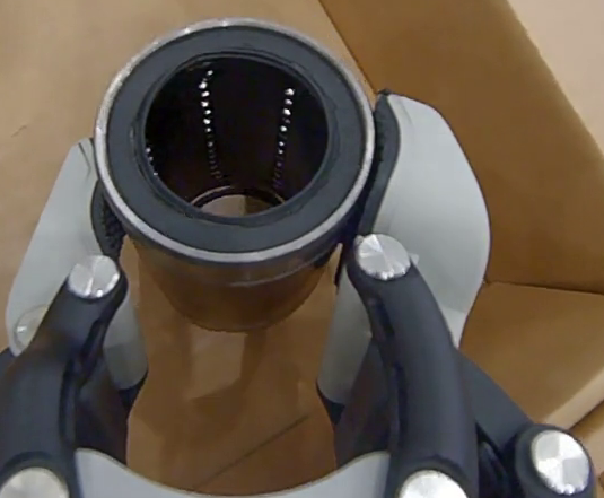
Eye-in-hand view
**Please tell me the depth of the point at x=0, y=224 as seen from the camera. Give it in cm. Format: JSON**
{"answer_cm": 15.2}

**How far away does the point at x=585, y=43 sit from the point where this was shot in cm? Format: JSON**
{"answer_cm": 13.3}

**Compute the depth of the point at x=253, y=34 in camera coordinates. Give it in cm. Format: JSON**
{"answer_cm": 10.6}

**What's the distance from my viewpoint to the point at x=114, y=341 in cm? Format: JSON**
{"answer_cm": 8.9}

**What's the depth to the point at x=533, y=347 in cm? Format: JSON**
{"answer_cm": 14.0}

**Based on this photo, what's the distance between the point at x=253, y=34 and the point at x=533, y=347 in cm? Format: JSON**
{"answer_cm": 10.0}

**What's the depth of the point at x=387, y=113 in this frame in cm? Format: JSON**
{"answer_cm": 11.1}

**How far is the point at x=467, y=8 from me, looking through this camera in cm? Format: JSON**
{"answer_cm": 13.0}

